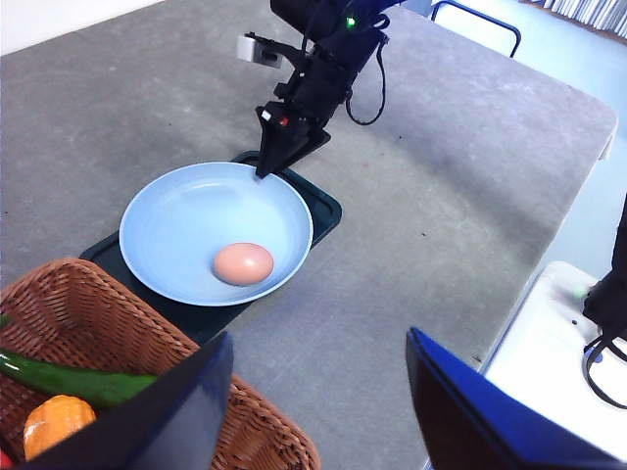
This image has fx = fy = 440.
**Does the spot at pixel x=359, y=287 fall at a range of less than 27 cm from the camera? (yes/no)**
no

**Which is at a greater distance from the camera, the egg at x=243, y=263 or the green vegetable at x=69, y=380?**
egg

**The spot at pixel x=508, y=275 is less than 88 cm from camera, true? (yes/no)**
yes

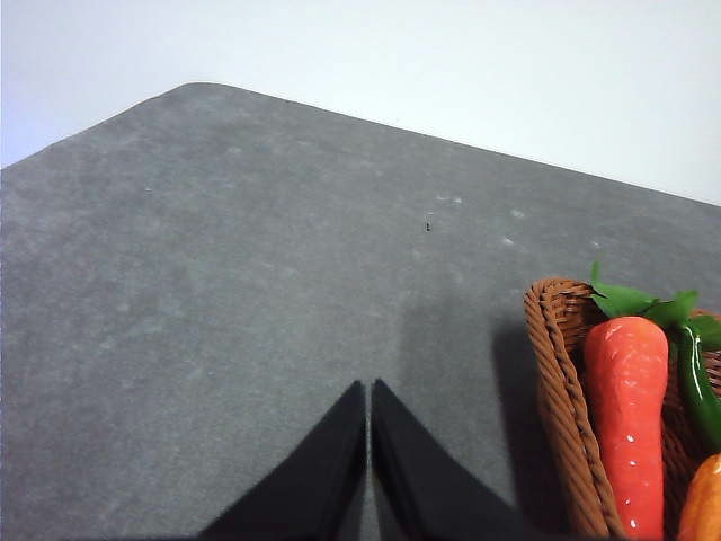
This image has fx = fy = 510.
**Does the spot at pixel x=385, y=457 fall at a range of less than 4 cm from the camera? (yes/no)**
no

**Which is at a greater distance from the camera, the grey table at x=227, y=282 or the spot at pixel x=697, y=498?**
grey table at x=227, y=282

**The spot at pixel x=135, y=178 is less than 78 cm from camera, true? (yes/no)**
yes

